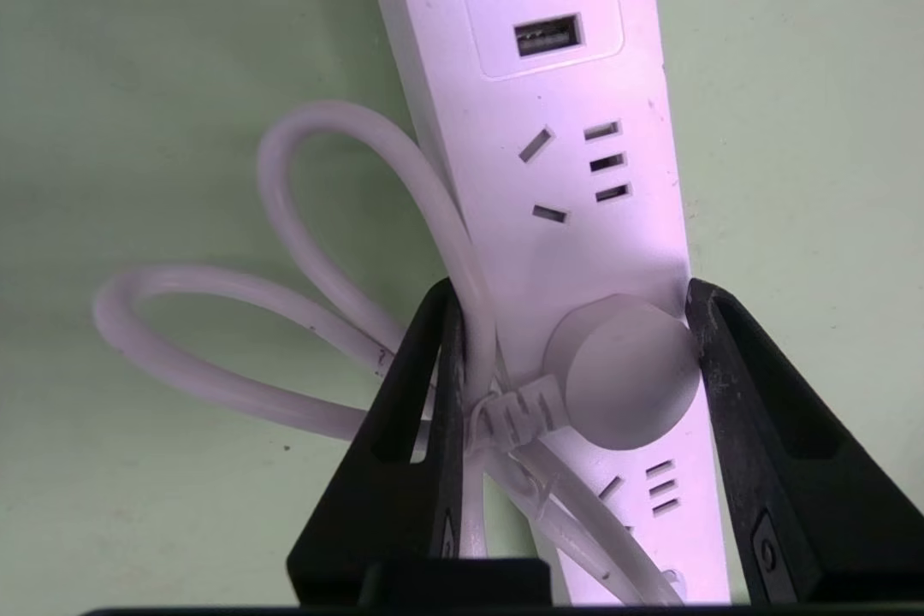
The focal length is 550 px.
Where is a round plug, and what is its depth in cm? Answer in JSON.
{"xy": [633, 376], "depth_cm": 12.8}
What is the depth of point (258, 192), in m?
0.139
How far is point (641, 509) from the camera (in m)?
0.160
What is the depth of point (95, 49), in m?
0.125
